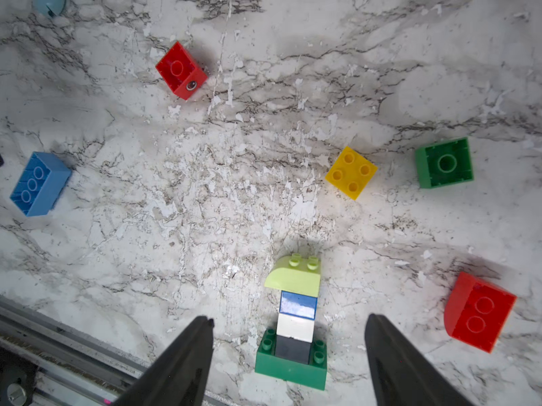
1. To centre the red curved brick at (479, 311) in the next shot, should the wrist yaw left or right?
Right.
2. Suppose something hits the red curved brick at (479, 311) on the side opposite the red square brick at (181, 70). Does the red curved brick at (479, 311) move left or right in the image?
Left.
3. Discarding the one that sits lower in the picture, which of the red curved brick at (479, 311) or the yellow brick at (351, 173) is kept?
The yellow brick.
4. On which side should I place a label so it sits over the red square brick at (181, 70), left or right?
Left.
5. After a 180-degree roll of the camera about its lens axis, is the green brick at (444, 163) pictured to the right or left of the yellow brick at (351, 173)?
Left.
